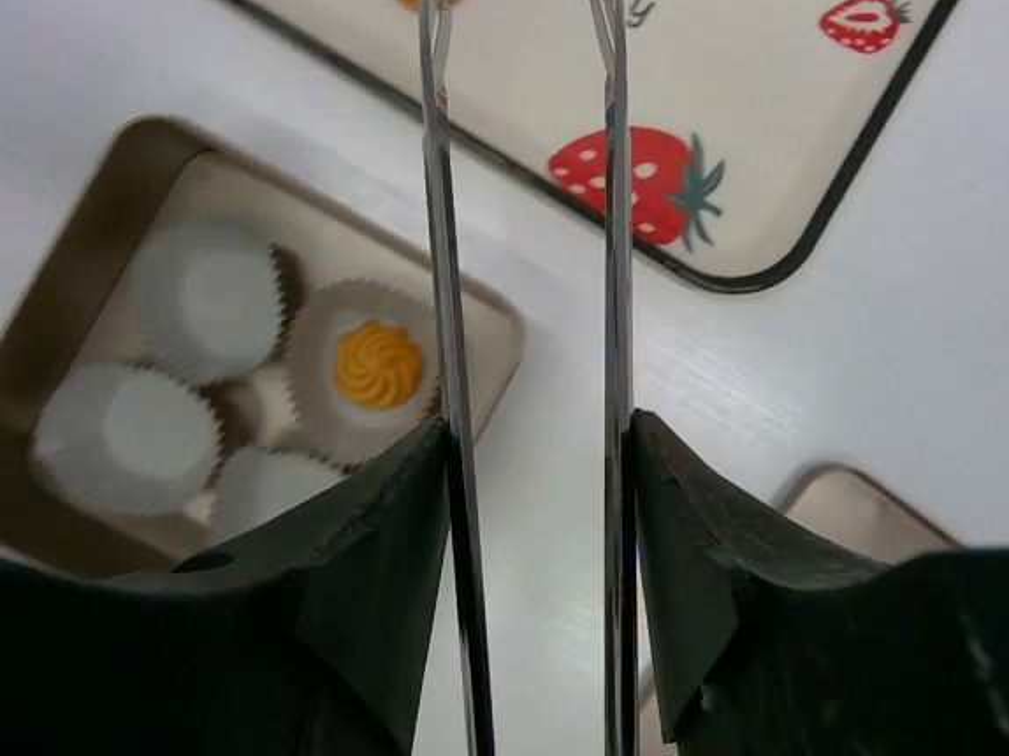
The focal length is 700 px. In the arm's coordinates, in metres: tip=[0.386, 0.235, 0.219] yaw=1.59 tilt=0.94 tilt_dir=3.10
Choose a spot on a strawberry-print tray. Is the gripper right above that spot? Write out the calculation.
Strawberry-print tray: at (783, 30)
Going straight down, the gripper lands at: (526, 402)
Gap right in the image ≈ 0.126 m
Gap up in the image ≈ 0.181 m
Image right, in the arm's axes = (cos(yaw), sin(yaw)) = (cos(1.59), sin(1.59)) = (-0.019, 1.000)
Image up, in the arm's axes = (-sin(yaw), cos(yaw)) = (-1.000, -0.019)
Move = gap right * image right + gap up * image up = 0.126 * (-0.019, 1.000) + 0.181 * (-1.000, -0.019) = (-0.183, 0.123) m
Goal = tip + move = (0.386, 0.235) + (-0.183, 0.123) = (0.203, 0.358) m
Distance to move = sqrt((-0.183)^2 + 0.123^2) = 0.220 m
Lined up (within 0.02 m)? 0.220 >= 0.02, so no
